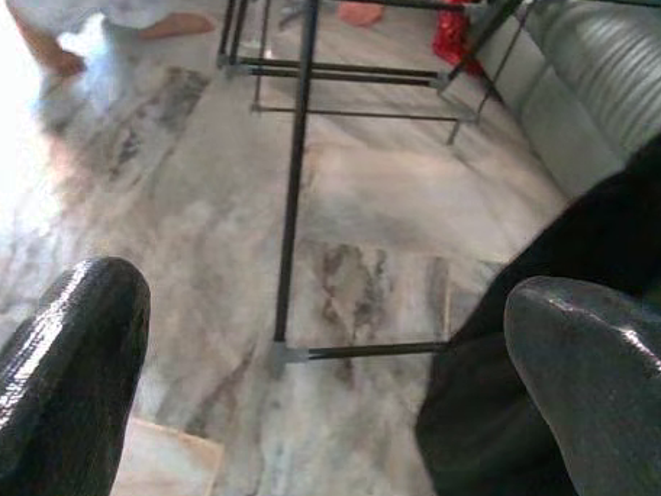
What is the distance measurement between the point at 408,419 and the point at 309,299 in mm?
252

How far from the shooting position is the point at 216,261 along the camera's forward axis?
1007 millimetres

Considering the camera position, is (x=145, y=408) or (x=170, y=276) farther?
(x=170, y=276)

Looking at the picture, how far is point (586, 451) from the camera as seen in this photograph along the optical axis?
0.083 m

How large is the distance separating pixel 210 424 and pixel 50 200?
50.8 centimetres

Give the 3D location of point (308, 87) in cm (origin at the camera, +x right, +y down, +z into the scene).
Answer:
(-2.7, -18.9, 70.4)

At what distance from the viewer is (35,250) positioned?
0.944m

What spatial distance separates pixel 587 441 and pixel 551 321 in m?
0.018

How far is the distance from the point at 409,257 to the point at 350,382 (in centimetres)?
30.0

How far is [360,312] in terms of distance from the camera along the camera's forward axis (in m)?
1.002

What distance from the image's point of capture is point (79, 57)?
1.303 m

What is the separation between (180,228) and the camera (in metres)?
1.040

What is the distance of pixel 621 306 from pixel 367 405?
844mm

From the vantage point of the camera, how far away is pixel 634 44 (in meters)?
1.081

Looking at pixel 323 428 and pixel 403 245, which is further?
pixel 403 245

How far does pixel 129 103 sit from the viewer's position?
124.0 centimetres

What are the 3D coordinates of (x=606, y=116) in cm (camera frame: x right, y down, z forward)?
(50.8, -24.1, 111.8)

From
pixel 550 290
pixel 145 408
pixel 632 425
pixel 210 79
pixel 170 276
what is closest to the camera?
pixel 632 425

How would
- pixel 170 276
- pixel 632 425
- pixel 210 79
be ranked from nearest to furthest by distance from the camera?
pixel 632 425 → pixel 170 276 → pixel 210 79

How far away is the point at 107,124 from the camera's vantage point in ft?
3.880

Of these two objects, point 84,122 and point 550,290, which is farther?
point 84,122

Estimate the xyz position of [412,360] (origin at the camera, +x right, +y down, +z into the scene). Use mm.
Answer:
(133, 183, 965)

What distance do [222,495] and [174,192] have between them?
0.565 m
